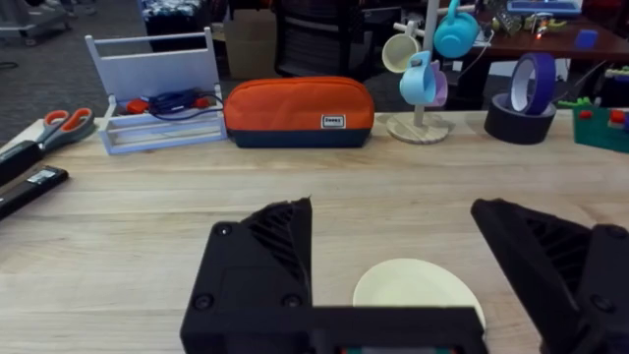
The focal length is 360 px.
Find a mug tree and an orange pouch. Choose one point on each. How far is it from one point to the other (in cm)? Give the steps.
Mug tree: pixel (430, 29), depth ≈ 50.6 cm
Orange pouch: pixel (299, 111), depth ≈ 54.1 cm
Gap in the image plane ≈ 21.7 cm
Depth gap = 54.1 − 50.6 = 3.5 cm
Straight-line distance = √(gap in the image plane² + depth gap²) = √(21.7² + 3.5²) = 22.0 cm
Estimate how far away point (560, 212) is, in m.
0.44
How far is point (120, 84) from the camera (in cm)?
59.5
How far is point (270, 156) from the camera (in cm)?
54.7
